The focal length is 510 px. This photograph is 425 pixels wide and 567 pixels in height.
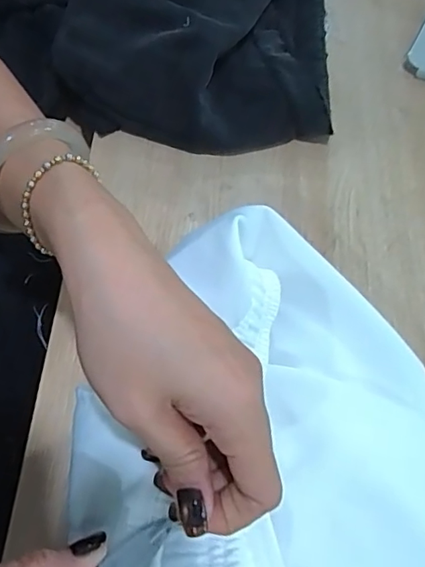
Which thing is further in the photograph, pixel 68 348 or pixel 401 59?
pixel 401 59

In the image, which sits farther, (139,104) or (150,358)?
(139,104)

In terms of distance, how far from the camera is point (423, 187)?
1.333 feet

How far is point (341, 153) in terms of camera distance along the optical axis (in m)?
0.41

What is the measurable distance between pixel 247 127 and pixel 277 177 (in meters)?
0.05

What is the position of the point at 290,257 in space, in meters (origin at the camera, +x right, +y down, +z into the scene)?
(0.048, -0.019, 0.333)

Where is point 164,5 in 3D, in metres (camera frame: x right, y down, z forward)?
(-0.040, -0.236, 0.401)

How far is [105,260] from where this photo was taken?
20.7cm

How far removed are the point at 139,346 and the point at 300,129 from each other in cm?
27.1

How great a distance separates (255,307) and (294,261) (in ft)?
0.16

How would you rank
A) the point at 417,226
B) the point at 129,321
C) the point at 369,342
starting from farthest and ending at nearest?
the point at 417,226
the point at 369,342
the point at 129,321

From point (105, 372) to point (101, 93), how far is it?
0.28m

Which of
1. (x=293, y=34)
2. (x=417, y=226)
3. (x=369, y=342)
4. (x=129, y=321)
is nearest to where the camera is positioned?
(x=129, y=321)

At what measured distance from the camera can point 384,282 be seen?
14.91 inches

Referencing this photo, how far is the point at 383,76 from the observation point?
17.27 inches

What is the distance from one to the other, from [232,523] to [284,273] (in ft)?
0.50

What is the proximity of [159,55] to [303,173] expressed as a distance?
0.15 metres

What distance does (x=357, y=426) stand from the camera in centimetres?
30.6

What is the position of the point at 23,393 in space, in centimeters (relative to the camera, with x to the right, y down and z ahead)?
(-12.6, 7.0, 34.6)

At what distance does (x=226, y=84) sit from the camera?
401mm

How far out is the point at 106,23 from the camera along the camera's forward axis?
0.40 m

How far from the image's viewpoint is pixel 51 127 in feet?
0.82

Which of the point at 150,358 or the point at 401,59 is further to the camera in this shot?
the point at 401,59
